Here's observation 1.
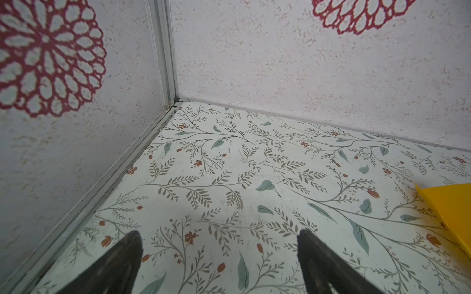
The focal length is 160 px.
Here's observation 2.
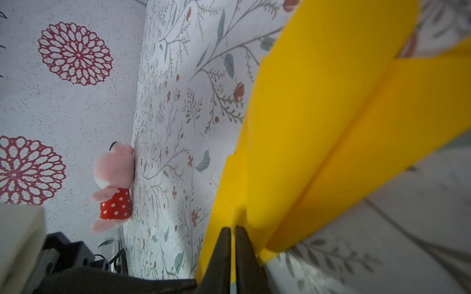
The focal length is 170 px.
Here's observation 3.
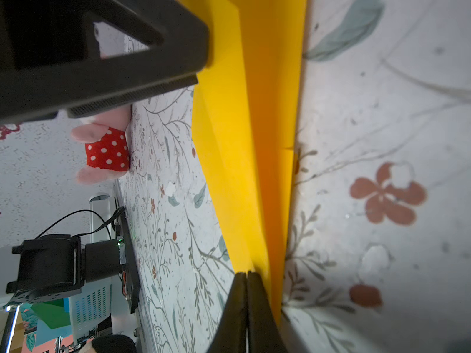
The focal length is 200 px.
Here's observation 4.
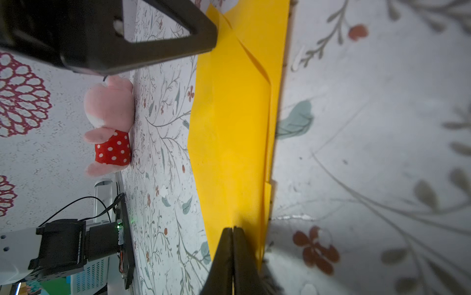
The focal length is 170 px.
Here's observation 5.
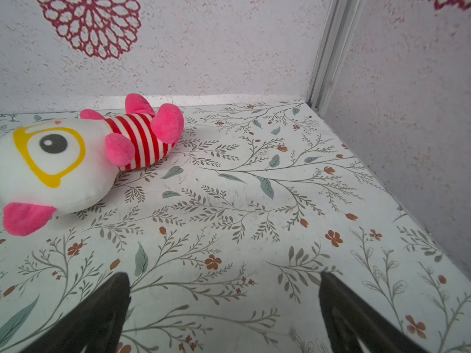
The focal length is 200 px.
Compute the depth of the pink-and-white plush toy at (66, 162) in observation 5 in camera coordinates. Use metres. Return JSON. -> {"result_m": 0.175}
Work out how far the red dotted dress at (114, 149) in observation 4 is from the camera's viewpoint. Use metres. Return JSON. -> {"result_m": 0.343}
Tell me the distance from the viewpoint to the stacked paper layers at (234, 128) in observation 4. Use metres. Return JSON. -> {"result_m": 0.101}
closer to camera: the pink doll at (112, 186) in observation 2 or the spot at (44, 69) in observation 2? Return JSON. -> {"result": "pink doll at (112, 186) in observation 2"}
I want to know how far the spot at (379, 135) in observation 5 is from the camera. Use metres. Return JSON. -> {"result_m": 0.342}
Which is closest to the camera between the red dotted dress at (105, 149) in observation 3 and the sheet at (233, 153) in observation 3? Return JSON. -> {"result": "sheet"}
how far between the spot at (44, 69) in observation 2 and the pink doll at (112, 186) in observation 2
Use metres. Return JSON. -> {"result_m": 0.398}
